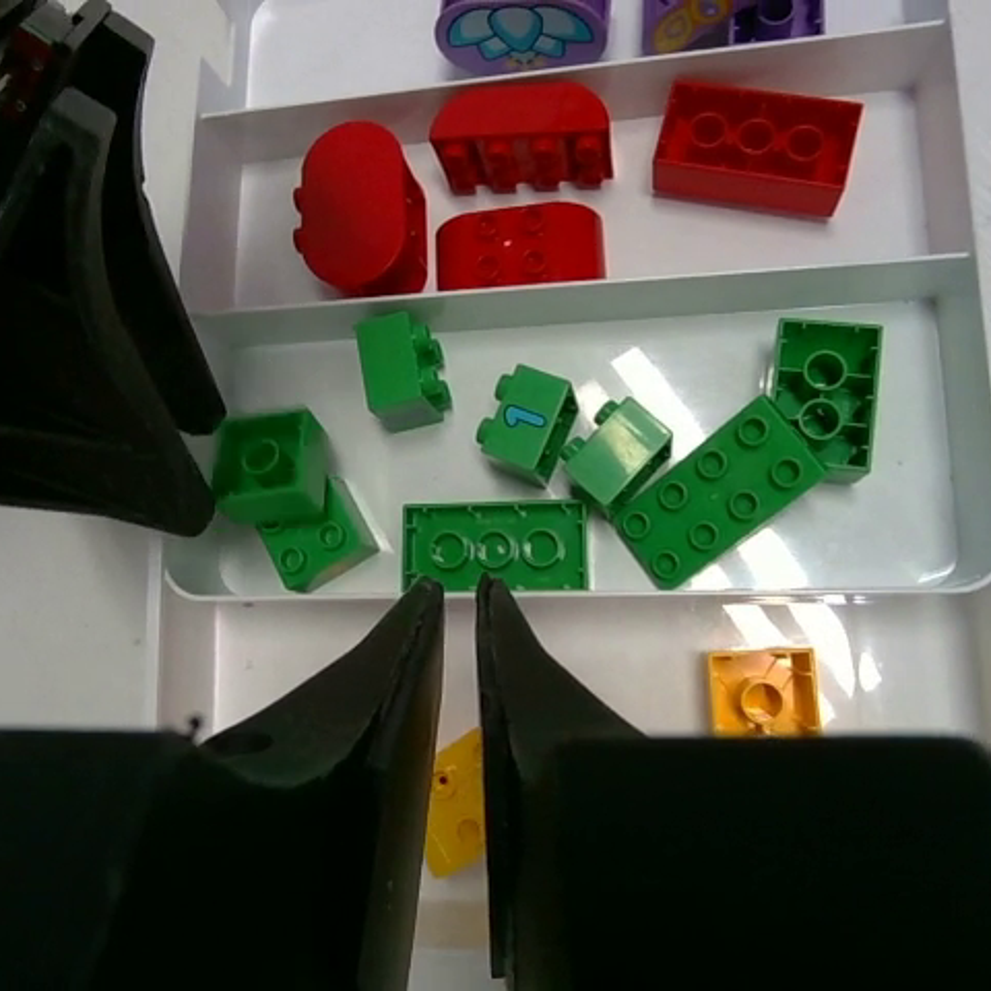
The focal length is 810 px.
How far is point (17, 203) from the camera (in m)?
0.157
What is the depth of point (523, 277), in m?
0.280
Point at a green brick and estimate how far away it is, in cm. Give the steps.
Location: (752, 469)
Opposite edges: (636, 555), (796, 434)
Size in pixels = sqrt((796 - 636)^2 + (555 - 434)^2) = 201 px
True size: about 6.3 cm
Distance = focal length * true size / size in pixels = 810 * 6.3 / 201 = 25.4 cm
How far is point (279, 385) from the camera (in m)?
0.313
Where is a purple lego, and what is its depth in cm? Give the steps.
Location: (486, 36)
Opposite edges: (436, 37), (605, 37)
Size in pixels = 605 - 436 = 169 px
True size: about 6.2 cm
Distance = focal length * true size / size in pixels = 810 * 6.2 / 169 = 29.7 cm
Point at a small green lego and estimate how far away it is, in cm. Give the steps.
Location: (407, 397)
Opposite edges: (392, 315), (414, 428)
Size in pixels = sqrt((414 - 392)^2 + (428 - 315)^2) = 115 px
True size: about 4.1 cm
Distance = focal length * true size / size in pixels = 810 * 4.1 / 115 = 28.9 cm
